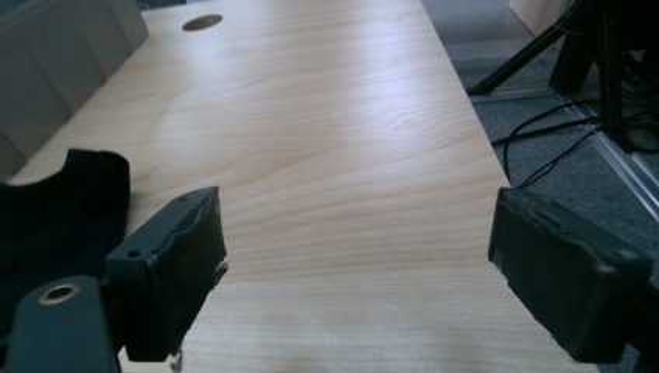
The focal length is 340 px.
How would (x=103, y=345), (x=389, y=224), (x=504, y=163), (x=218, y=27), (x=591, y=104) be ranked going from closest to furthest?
(x=103, y=345), (x=389, y=224), (x=218, y=27), (x=504, y=163), (x=591, y=104)

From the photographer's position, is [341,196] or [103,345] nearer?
[103,345]

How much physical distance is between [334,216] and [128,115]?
0.667 feet

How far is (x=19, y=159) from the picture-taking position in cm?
23.4

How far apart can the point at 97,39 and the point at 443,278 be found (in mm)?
355

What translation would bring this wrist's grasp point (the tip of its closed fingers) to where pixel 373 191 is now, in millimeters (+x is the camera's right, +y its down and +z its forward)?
(14, -4, 62)

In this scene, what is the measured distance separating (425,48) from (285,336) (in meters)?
0.242

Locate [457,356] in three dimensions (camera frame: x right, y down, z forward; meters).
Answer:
(0.044, 0.059, 0.116)

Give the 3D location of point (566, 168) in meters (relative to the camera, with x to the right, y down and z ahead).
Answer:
(0.678, -0.050, 0.957)

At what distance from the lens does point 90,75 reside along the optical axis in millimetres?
301

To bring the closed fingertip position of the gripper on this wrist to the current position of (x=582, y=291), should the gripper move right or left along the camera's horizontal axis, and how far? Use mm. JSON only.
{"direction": "right", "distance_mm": 39}

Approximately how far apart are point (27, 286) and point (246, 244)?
0.306ft

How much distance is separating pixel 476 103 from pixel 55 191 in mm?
1292

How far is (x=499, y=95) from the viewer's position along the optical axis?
121.4 cm

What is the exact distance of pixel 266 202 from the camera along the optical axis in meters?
0.179

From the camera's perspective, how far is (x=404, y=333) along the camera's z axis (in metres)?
0.124

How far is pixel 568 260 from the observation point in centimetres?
6.6

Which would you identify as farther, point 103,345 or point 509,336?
point 509,336

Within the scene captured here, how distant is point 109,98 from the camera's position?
0.293m

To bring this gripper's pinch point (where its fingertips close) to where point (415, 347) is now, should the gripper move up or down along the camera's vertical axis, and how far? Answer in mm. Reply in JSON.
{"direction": "down", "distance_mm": 51}

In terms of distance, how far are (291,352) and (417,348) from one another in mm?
46

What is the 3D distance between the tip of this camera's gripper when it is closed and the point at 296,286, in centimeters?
5.2

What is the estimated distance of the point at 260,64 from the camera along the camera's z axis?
0.297m

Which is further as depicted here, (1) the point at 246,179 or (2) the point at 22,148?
(2) the point at 22,148

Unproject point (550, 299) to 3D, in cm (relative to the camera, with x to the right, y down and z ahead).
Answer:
(4.7, 2.4, 7.1)

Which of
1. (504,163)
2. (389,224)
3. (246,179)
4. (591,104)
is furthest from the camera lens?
(591,104)

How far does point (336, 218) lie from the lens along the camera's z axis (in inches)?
6.51
